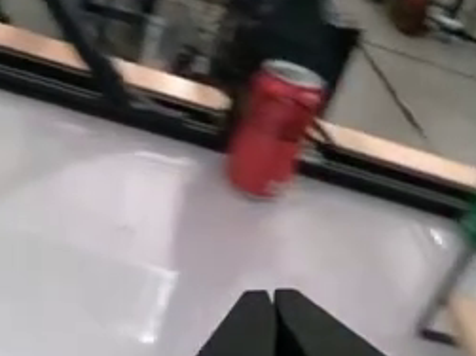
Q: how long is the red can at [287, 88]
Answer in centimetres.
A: About 13.2 centimetres
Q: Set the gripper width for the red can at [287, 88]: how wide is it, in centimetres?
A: About 5.9 centimetres
